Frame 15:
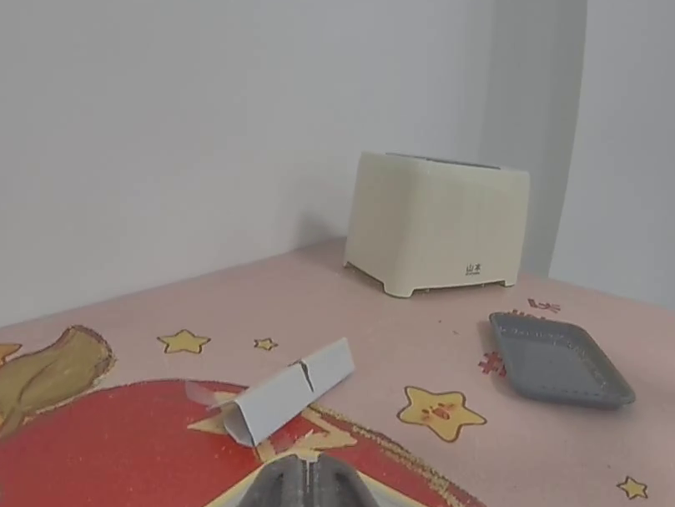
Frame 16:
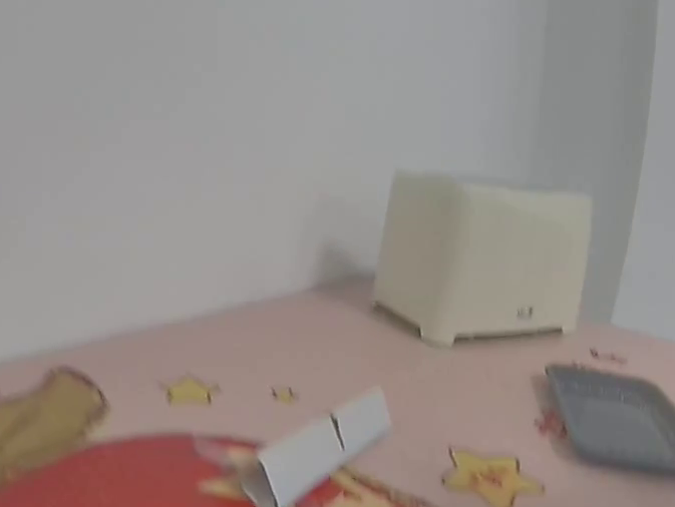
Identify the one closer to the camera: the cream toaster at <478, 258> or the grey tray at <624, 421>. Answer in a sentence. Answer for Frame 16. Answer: Looking at the cream toaster at <478, 258> and the grey tray at <624, 421>, the camera sits closer to the grey tray.
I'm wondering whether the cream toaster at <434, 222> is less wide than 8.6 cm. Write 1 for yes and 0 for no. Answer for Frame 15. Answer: 0
